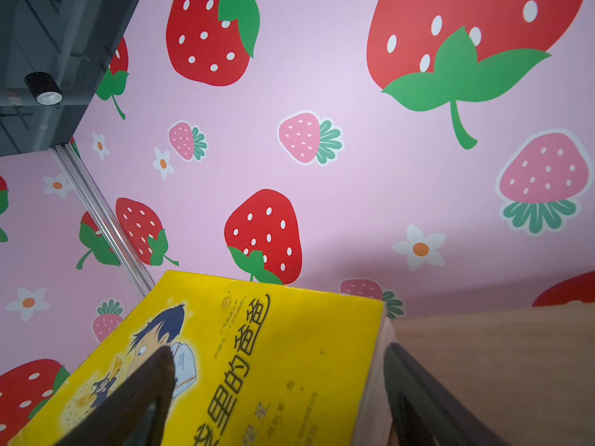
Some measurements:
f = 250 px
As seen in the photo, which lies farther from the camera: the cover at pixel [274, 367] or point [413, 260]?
Point [413, 260].
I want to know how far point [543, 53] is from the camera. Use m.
About 0.238 m.
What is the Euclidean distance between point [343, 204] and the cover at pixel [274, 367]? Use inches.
About 11.0 in.
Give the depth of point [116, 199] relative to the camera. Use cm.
About 61.0 cm.
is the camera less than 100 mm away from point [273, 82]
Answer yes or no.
No.
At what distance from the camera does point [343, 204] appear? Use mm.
About 369 mm.
